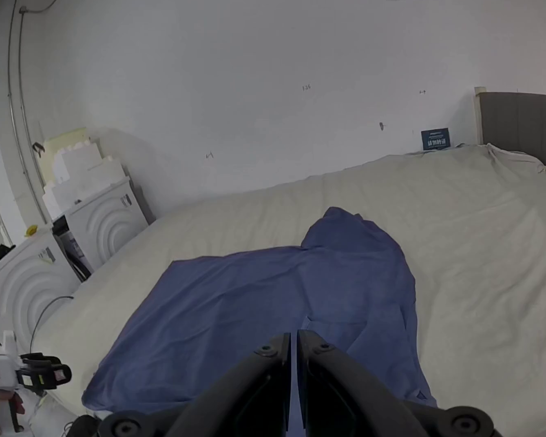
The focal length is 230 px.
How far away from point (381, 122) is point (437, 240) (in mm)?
892

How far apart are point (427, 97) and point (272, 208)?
1.029 m

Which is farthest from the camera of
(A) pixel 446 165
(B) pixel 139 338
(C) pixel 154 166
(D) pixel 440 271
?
(C) pixel 154 166

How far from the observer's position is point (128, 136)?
1384mm

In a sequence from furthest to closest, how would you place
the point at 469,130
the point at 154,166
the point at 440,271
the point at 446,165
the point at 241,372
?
1. the point at 154,166
2. the point at 469,130
3. the point at 446,165
4. the point at 440,271
5. the point at 241,372

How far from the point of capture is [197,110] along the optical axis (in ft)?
4.065

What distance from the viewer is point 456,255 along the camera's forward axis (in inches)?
14.21

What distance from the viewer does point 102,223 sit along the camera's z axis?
1.126m

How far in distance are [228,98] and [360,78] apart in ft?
2.342

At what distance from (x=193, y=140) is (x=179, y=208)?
44.2 cm

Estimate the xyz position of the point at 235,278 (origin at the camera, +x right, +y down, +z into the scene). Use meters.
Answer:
(-0.088, 0.138, 0.527)

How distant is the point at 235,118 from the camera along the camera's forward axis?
1.225 meters

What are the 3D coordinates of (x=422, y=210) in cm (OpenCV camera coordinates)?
(40.1, -2.7, 54.1)

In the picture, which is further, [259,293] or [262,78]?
[262,78]

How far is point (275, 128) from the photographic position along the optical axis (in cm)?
120.7

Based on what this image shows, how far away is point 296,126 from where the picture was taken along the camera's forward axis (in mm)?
1183

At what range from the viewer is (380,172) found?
90.5cm

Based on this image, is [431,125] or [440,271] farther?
[431,125]

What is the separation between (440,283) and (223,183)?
127.6cm

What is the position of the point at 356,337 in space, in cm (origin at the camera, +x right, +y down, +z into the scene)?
(11.8, 17.2, 29.0)

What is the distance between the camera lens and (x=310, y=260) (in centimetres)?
49.0

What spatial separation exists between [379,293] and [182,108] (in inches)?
55.03

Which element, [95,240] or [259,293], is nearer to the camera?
[259,293]
